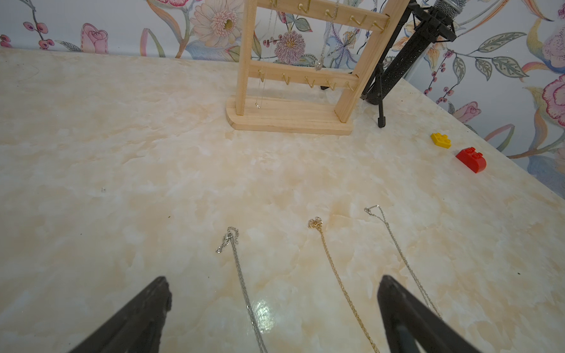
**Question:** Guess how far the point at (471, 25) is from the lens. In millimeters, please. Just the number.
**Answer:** 616

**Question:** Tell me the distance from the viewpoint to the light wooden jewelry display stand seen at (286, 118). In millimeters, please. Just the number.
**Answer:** 392

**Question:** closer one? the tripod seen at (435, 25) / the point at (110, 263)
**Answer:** point at (110, 263)

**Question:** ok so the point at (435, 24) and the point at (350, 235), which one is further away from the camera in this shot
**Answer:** point at (435, 24)

